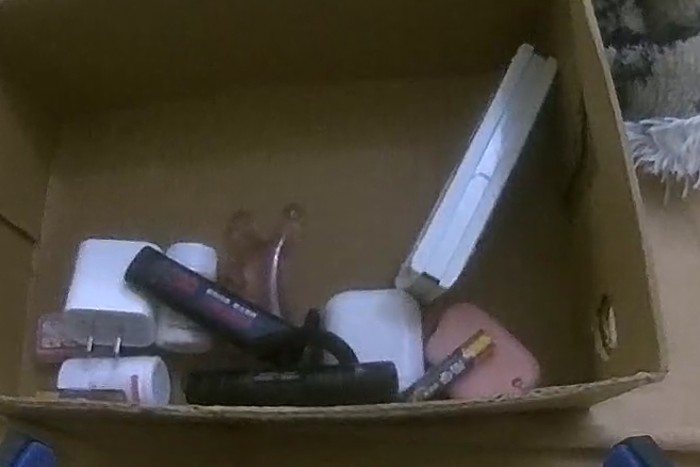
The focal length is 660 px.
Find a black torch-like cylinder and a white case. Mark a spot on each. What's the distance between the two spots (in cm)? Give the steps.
Black torch-like cylinder: at (297, 384), depth ≈ 24.5 cm
White case: at (377, 323), depth ≈ 26.9 cm
Gap in the image plane ≈ 3.8 cm
Depth gap = 26.9 − 24.5 = 2.4 cm
Total distance = √(gap in the image plane² + depth gap²) = √(3.8² + 2.4²) = 4.5 cm
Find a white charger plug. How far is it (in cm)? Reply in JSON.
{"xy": [108, 293], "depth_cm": 27.2}
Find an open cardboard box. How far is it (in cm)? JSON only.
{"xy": [628, 200], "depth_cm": 19.0}
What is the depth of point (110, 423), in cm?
27.3
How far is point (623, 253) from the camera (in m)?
0.198
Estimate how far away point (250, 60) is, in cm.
31.6
